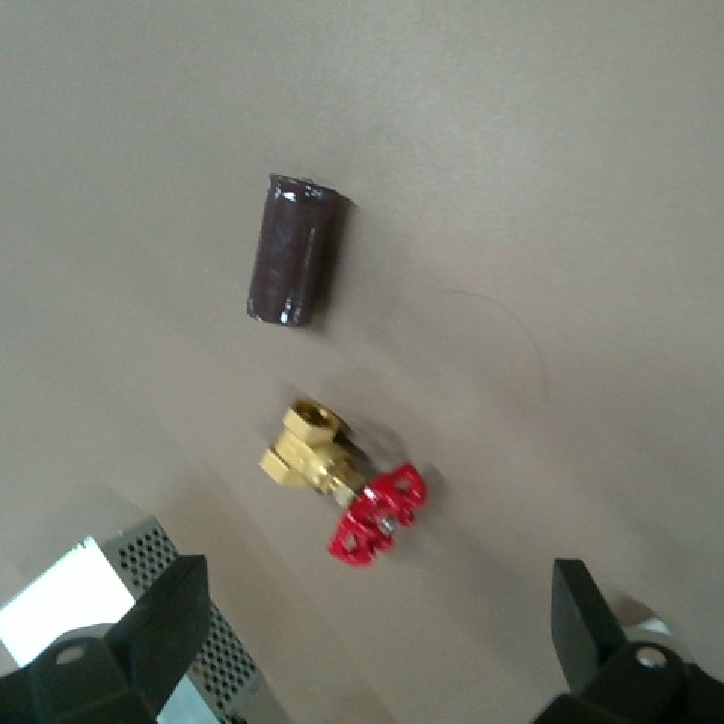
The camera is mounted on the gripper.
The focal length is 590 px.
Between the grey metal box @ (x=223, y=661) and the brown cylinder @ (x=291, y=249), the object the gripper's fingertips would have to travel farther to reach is the grey metal box.
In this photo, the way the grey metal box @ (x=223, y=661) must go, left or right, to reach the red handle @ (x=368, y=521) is right.
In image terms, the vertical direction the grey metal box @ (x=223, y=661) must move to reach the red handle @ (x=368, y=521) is up.
